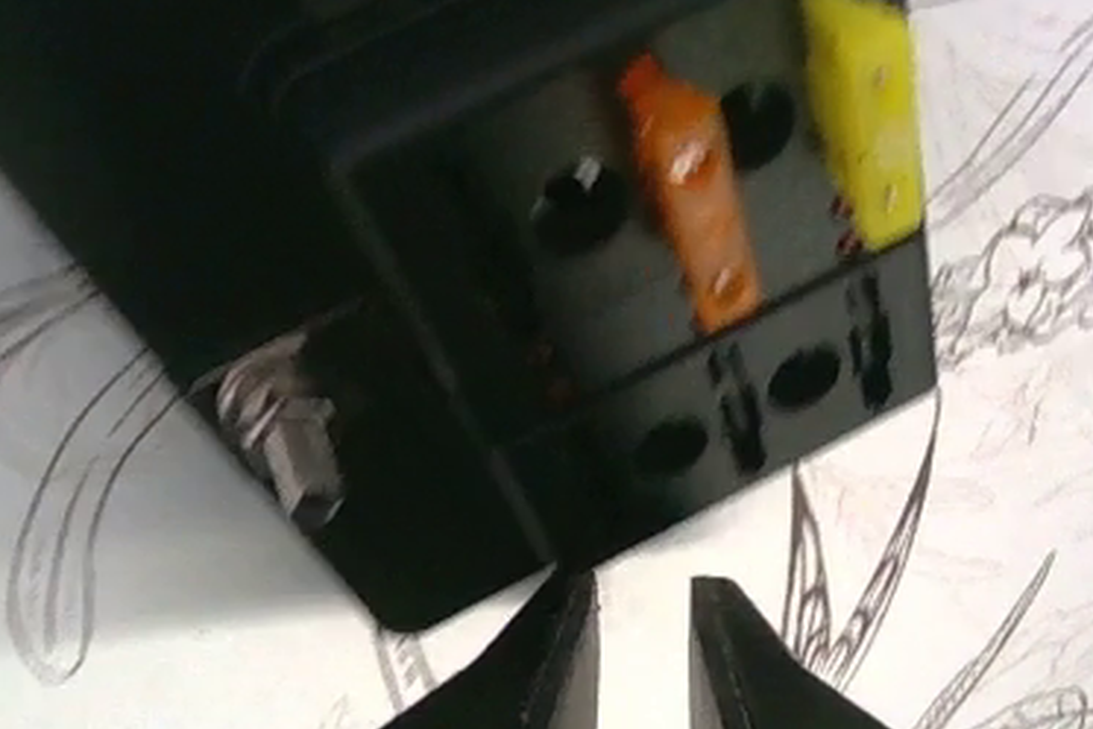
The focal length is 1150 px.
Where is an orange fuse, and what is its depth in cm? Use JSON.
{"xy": [681, 133], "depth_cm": 7.9}
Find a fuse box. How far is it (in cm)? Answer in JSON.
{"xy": [464, 103], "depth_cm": 8.0}
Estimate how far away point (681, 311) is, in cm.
10.1
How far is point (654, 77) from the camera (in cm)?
8.3
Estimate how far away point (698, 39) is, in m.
0.084
